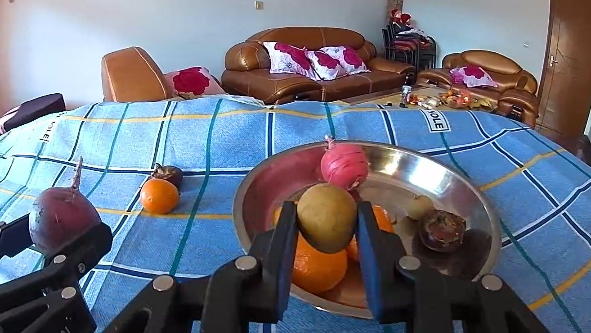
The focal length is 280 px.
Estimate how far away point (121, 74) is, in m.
1.036
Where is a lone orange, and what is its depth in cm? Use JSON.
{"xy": [159, 196], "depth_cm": 23.2}
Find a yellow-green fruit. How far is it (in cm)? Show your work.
Position in the image: (327, 216)
Endpoints: (320, 251), (331, 184)
Apparent span = sqrt((331 - 320)**2 + (251 - 184)**2) = 68 px
True span ~ 2.8 cm
Distance from the camera = focal length * true span / apparent span = 280 * 2.8 / 68 = 11.5 cm
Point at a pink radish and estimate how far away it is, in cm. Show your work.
Position in the image: (345, 166)
Endpoints: (321, 156), (368, 173)
Apparent span = sqrt((368 - 321)**2 + (173 - 156)**2) = 50 px
True span ~ 5.3 cm
Distance from the camera = focal length * true span / apparent span = 280 * 5.3 / 50 = 29.7 cm
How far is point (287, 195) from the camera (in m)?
0.282
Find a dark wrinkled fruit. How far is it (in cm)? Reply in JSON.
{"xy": [167, 174], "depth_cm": 27.3}
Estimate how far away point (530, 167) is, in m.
0.285
